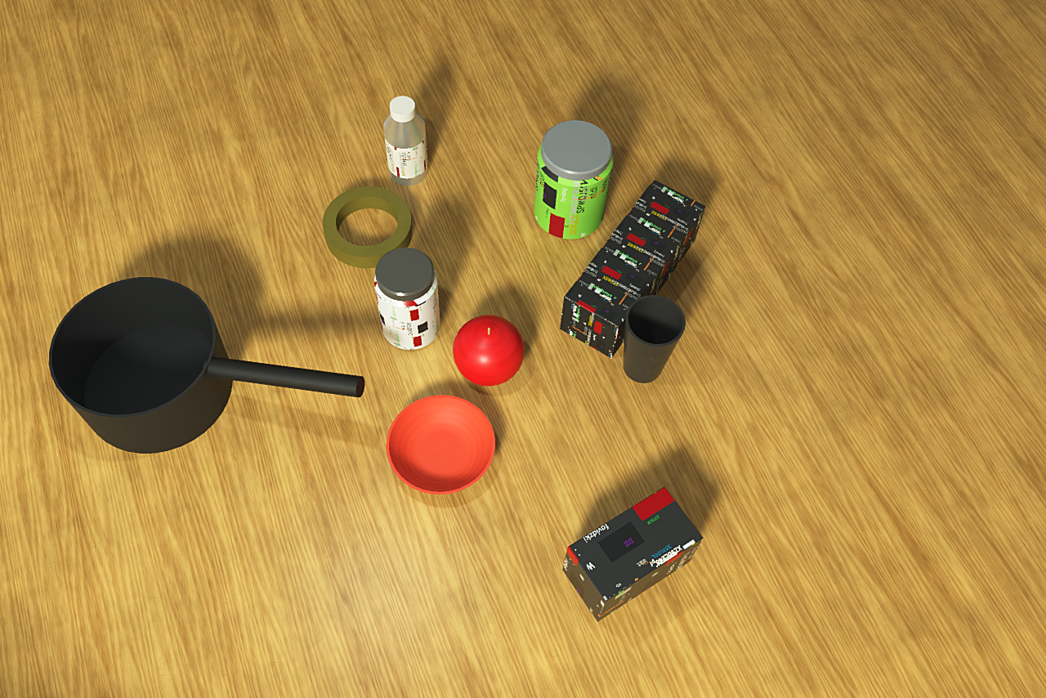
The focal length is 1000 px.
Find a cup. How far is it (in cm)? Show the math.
Position in the image: (654, 328)
Opposite edges: (627, 375), (666, 298)
Span in the image = √((666 - 627)² + (375 - 298)²) = 86 px
Real span ≈ 10.2 cm
Depth = focal length · real span / span in the image = 1000 · 10.2 / 86 = 118.6 cm
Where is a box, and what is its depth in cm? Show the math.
Position in the image: (631, 553)
Opposite edges: (575, 588), (686, 516)
Span in the image = √((686 - 575)² + (588 - 516)²) = 132 px
Real span ≈ 13.2 cm
Depth = focal length · real span / span in the image = 1000 · 13.2 / 132 = 100.0 cm
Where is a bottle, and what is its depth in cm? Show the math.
Position in the image: (405, 143)
Opposite edges: (385, 143), (424, 138)
Span in the image = √((424 - 385)² + (143 - 138)²) = 39 px
Real span ≈ 4.9 cm
Depth = focal length · real span / span in the image = 1000 · 4.9 / 39 = 125.6 cm
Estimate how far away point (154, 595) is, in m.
1.013
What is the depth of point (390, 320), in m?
1.112
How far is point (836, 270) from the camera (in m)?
1.244
